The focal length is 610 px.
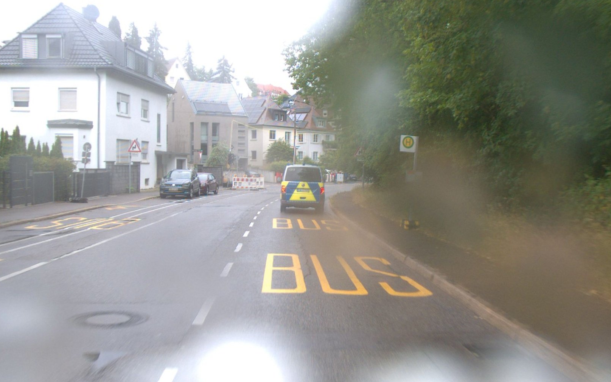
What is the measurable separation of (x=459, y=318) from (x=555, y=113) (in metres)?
6.39

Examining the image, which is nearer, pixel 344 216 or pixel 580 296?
pixel 580 296

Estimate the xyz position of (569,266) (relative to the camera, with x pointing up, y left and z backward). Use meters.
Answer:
(-0.99, -3.67, -8.54)

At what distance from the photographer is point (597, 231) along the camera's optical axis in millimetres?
8763

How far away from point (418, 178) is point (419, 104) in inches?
238

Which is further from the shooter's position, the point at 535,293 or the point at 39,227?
the point at 39,227

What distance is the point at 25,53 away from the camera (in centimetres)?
3797

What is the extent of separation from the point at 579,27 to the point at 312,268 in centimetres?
536

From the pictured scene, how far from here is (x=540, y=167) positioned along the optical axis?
14.8 metres

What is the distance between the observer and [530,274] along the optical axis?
9.21m

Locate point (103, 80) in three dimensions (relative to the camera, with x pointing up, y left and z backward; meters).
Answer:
(6.53, 12.55, -37.70)

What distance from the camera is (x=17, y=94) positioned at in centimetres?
3825

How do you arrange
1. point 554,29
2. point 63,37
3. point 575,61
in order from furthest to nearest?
point 63,37 → point 554,29 → point 575,61

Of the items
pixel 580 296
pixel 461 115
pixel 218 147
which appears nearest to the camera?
pixel 580 296

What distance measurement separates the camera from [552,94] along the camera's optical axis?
38.2 feet

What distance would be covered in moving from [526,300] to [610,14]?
3716 mm

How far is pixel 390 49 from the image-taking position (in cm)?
2532

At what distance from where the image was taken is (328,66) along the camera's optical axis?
3741 centimetres

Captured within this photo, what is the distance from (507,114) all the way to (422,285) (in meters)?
6.71

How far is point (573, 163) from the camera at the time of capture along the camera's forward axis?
13.2 meters

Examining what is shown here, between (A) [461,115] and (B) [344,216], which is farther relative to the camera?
(B) [344,216]

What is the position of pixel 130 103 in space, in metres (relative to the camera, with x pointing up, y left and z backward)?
(5.76, 12.07, -41.90)

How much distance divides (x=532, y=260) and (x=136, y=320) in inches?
242
